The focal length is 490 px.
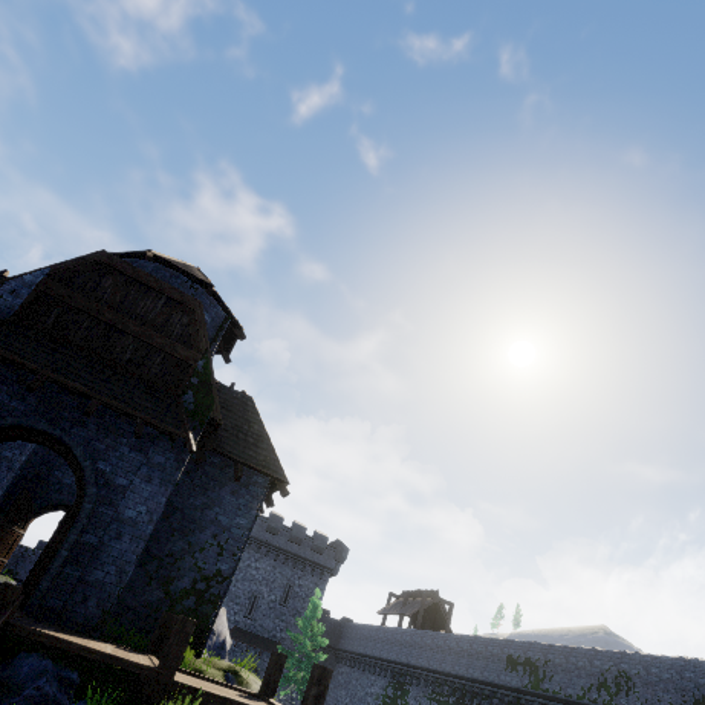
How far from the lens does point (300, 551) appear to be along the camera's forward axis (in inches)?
1836

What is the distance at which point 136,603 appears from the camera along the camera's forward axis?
1312cm

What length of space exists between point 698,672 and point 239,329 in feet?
77.3

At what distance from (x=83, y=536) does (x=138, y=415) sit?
3048mm

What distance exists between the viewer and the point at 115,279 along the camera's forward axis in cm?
1400

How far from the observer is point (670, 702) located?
19.1 metres

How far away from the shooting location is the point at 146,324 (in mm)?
13796

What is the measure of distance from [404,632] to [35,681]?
36365mm

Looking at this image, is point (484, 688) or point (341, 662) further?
point (341, 662)

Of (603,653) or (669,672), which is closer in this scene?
(669,672)

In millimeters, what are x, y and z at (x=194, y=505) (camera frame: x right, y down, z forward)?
(-5013, 4915, 14962)

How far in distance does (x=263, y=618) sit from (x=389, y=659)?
12546 mm

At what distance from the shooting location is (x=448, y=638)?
32.8 meters

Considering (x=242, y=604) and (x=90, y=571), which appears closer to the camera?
(x=90, y=571)

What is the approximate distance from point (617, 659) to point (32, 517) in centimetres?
2738

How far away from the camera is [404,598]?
137ft

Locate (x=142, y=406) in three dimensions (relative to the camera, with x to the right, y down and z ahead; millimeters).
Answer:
(-5327, 1424, 12227)

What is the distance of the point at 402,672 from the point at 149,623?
29.9 m

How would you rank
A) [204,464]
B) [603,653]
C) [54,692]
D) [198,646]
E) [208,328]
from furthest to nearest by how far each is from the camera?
[603,653], [208,328], [204,464], [198,646], [54,692]

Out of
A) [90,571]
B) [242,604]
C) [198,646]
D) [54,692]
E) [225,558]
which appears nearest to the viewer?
[54,692]

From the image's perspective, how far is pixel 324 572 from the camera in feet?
155

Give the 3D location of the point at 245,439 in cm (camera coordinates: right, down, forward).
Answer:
(-375, 313, 1675)

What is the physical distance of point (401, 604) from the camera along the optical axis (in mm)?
42270
